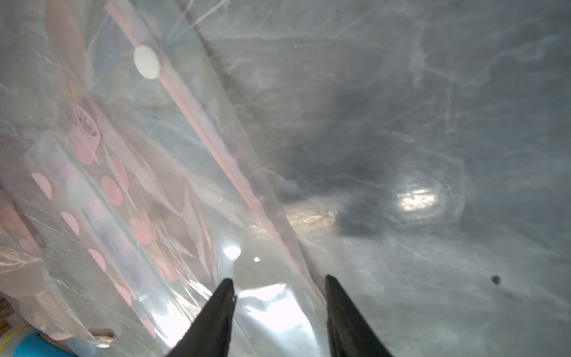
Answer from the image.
Can you tell how far the spot at column 303, row 181 is from the camera? Roughly is fine. Spell it out.
Eleven centimetres.

Can you tell how far the spot at column 43, row 306 is from the camera? Roughly is fine. Spell it out.
Thirty-five centimetres.

Can you tell how far the spot at column 47, row 117 is from the camera? Roughly is fine. Spell it out.
Seventeen centimetres.

Can you tell how far the spot at column 481, row 287 is from the camera? Roughly is fine. Spell it out.
Ten centimetres.

Can you tell how far the spot at column 490, row 30 is from the camera? Roughly is fine. Spell it out.
Seven centimetres.

Can you tell how far the spot at column 494, row 130 is from the camera? Roughly is fine. Spell it out.
Eight centimetres.

From where this photo was taken, how far away is the spot at column 298, row 272? Roughly is fine. Spell it out.
Thirteen centimetres.

Estimate, in the real 3D scene, the distance from the spot at column 481, row 287 to the spot at column 303, row 181. Roughly is fine. Spell it out.
Ten centimetres.

